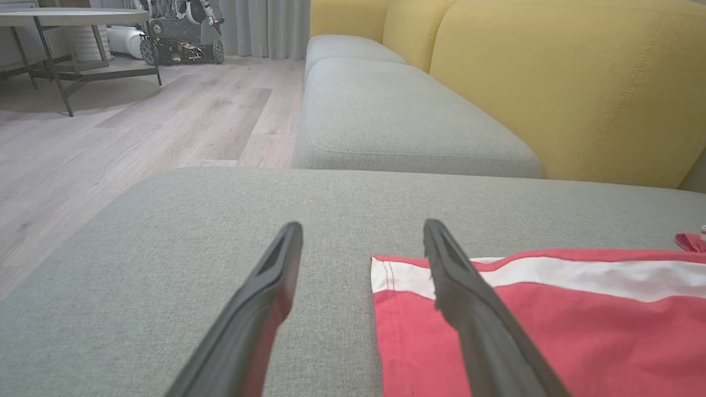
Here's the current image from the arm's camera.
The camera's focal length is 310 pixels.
<question>Guess how far the point at 296,26 is from the lens. (in cm)</question>
<answer>~335.1 centimeters</answer>
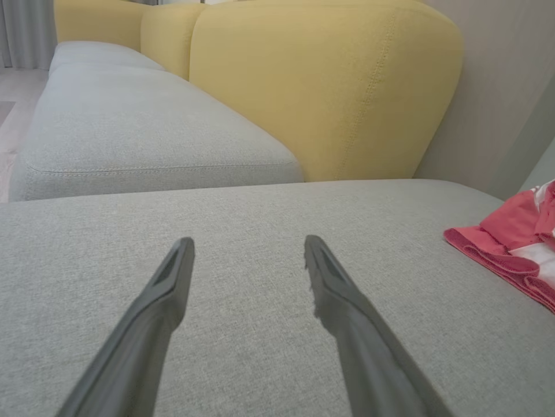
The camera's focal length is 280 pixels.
<question>Guess how far the point at 203,303 is from the lens. (in cm)</question>
<answer>~18.7 centimeters</answer>
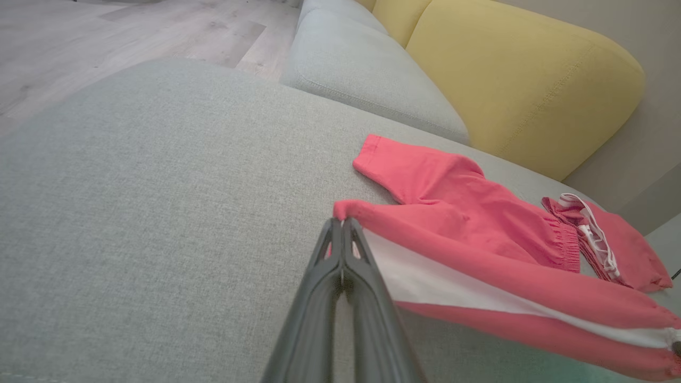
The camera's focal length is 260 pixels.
<question>Guess how far the point at 115,79 is from the lens. (in cm)</question>
<answer>~32.7 centimeters</answer>
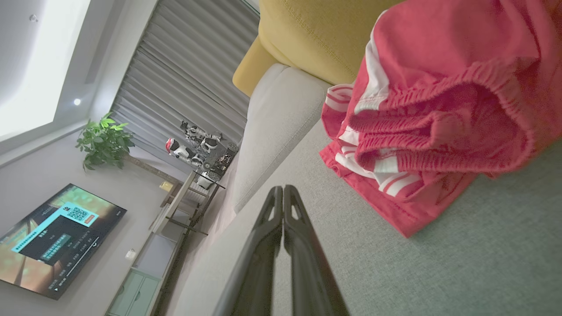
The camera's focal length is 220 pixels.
<question>Guess how far the point at 354,102 is from the lens. (in cm)</question>
<answer>~17.7 centimeters</answer>
